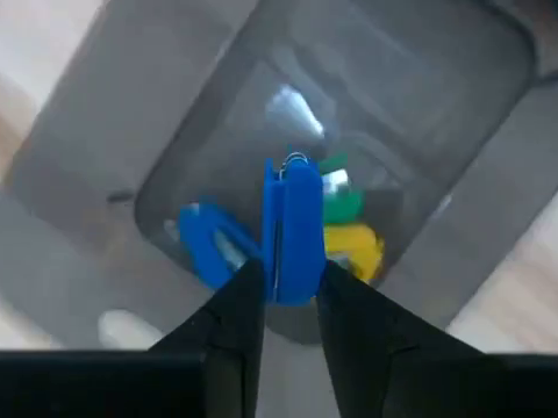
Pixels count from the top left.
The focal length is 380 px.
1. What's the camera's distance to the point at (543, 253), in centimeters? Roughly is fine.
About 18 centimeters
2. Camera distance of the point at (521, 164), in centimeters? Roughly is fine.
About 17 centimeters
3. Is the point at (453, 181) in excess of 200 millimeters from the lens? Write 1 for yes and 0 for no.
0
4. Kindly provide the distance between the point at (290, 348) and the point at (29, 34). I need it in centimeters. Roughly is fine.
About 20 centimeters
